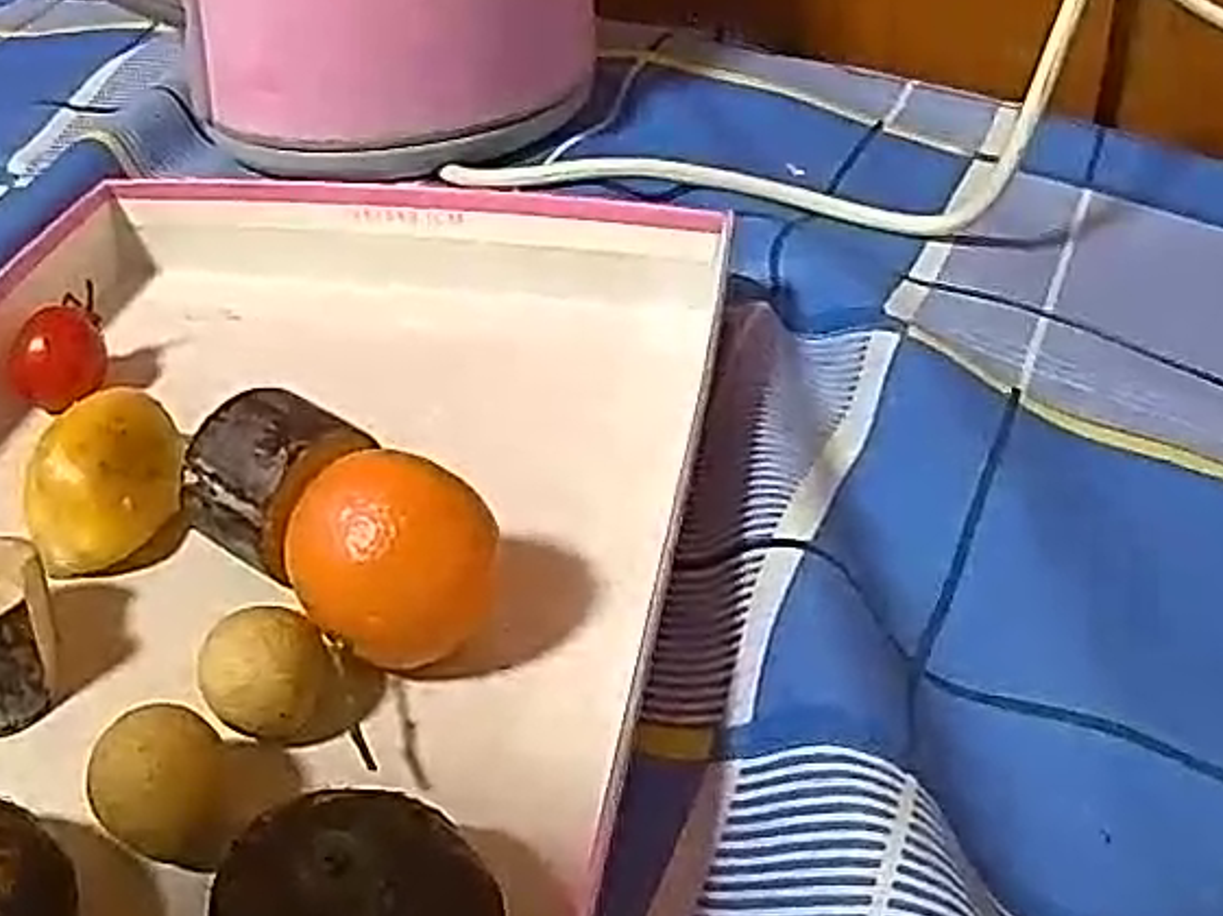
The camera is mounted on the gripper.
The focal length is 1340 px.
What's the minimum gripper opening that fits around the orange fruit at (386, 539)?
About 0.041 m
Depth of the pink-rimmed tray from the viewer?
About 0.339 m
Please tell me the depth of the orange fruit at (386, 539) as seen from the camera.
About 0.231 m
